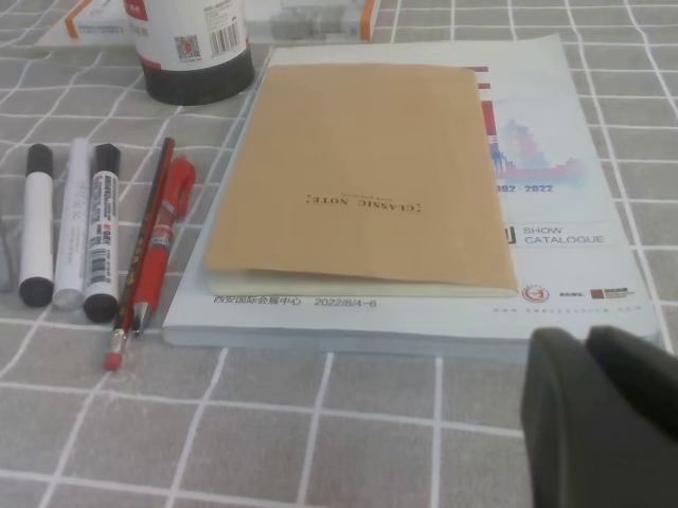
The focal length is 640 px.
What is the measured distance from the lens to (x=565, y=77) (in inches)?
16.95

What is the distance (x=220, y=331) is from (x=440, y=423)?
4.02 inches

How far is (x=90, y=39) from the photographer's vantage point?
538 millimetres

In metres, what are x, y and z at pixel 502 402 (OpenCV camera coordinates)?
(0.069, 0.051, 0.256)

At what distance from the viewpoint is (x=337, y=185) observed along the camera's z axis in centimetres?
32.8

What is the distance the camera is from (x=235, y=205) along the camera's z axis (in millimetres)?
319

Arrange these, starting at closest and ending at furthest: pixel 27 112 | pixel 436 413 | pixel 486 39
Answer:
pixel 436 413
pixel 27 112
pixel 486 39

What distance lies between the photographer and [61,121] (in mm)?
451

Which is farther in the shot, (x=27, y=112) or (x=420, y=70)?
(x=27, y=112)

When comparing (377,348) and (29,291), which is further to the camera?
(29,291)

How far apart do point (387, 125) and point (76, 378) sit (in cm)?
21.3

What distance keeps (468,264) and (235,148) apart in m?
0.18

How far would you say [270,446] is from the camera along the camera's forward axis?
24.9 cm

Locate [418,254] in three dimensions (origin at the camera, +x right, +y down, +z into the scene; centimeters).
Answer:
(4.1, -0.8, 29.2)

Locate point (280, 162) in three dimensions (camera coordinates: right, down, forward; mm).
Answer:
(-26, -59, 346)

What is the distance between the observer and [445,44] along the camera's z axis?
1.550 ft

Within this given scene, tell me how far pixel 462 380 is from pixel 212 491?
0.11 meters

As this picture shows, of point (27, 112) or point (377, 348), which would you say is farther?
point (27, 112)

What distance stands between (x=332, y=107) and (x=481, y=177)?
10.5 cm

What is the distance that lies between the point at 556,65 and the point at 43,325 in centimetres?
36.2

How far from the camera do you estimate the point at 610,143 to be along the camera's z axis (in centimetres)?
38.4

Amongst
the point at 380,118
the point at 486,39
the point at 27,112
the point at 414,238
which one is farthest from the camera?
the point at 486,39

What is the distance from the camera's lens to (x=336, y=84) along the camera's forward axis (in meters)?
0.41
